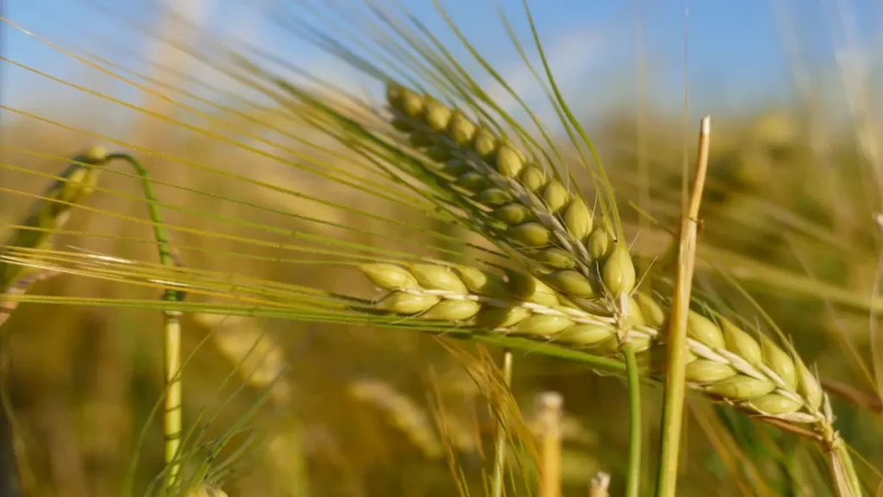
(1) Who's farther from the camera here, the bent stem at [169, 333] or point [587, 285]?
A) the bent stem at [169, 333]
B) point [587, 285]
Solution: A)
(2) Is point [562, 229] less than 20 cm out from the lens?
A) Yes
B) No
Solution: A)
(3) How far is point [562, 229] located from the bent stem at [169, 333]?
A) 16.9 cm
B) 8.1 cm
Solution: B)
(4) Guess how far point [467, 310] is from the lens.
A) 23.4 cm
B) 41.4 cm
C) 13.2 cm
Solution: C)
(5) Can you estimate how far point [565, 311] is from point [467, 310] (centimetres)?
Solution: 1.7 cm
